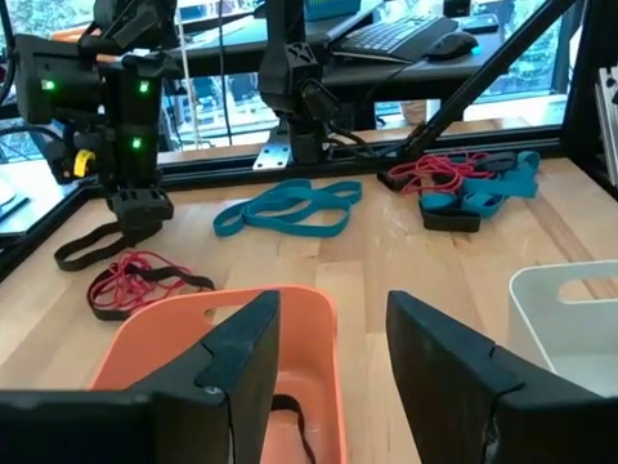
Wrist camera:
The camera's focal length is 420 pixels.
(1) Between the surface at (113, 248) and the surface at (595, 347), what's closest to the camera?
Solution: It's the surface at (595, 347).
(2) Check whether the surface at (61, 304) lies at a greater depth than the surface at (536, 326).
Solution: Yes.
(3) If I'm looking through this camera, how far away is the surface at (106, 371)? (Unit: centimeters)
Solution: Estimated at 24.4 cm.
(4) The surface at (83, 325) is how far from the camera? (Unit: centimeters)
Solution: It's 39.8 cm away.
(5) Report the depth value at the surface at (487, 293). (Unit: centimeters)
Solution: About 36.7 cm from the camera.
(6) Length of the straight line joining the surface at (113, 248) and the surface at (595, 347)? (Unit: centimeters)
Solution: approx 49.3 cm
